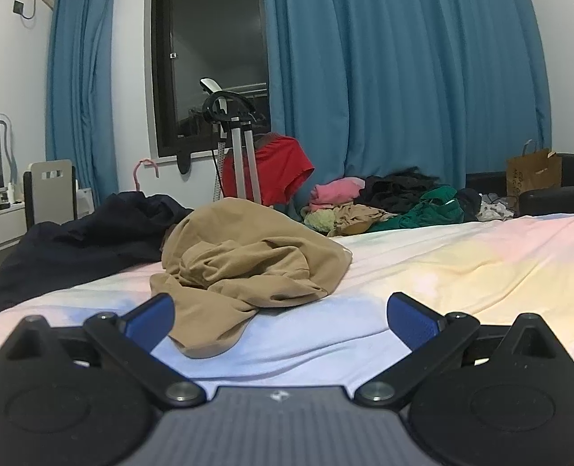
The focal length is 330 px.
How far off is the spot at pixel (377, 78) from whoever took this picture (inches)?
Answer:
approximately 58.0 in
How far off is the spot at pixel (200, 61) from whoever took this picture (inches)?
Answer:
approximately 67.3 in
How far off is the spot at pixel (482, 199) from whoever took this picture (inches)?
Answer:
approximately 52.6 in
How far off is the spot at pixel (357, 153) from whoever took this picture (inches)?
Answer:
approximately 60.6 in
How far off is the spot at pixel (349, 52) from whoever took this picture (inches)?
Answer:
approximately 57.1 in
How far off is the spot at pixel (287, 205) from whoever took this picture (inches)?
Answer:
approximately 61.1 in
